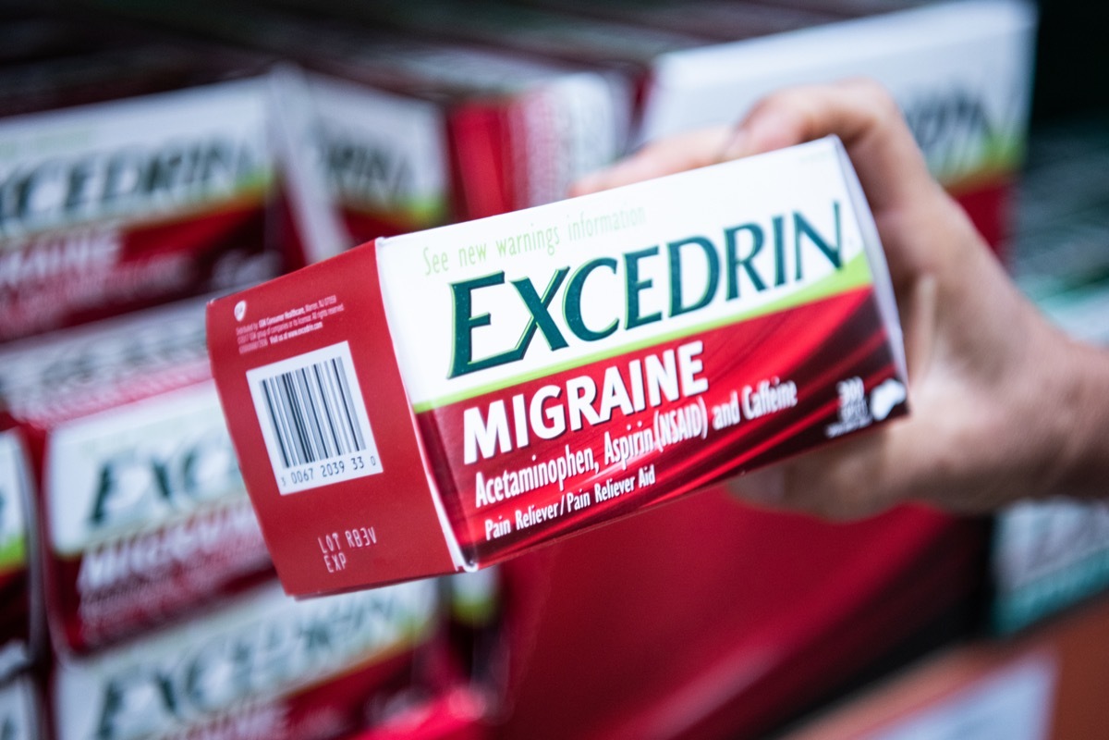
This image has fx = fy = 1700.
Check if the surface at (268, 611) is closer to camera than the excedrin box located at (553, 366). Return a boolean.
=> false
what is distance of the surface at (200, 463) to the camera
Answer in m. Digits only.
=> 0.495
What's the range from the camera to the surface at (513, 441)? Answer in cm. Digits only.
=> 36.1
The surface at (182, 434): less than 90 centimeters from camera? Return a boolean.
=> true
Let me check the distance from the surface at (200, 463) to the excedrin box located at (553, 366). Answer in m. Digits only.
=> 0.169
